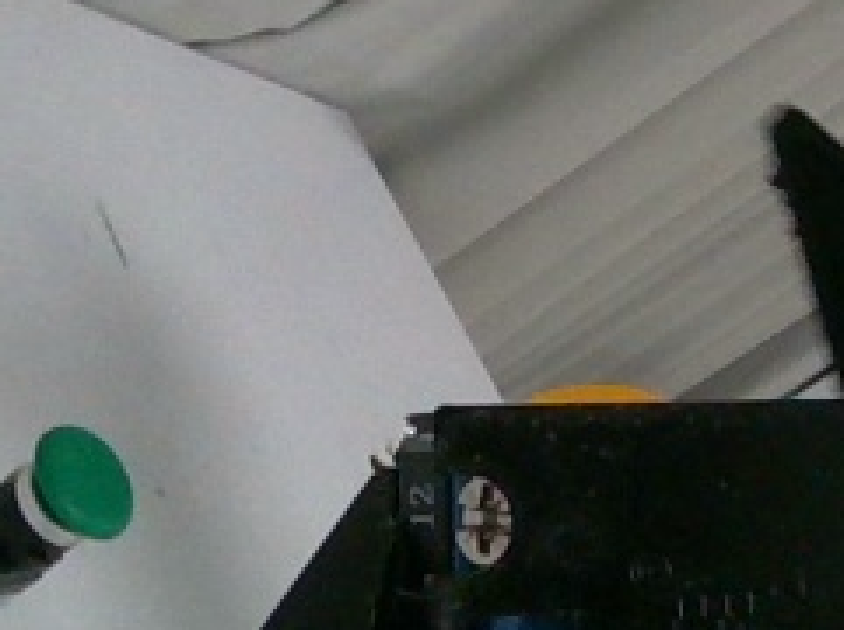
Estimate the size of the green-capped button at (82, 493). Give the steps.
Real size ≈ 3.4 cm
Opposite edges: (82, 428), (82, 533)
Apparent size = 533 − 428 = 105 px
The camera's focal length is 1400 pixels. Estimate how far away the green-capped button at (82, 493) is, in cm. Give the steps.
Depth = focal length × real size / apparent size = 1400 × 3.4 / 105 = 45.3 cm
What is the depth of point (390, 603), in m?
0.08
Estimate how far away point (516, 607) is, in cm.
8.1
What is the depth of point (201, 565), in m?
0.57
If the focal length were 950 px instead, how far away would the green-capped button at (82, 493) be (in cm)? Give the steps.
Depth = focal length × real size / apparent size = 950 × 3.4 / 105 = 30.8 cm
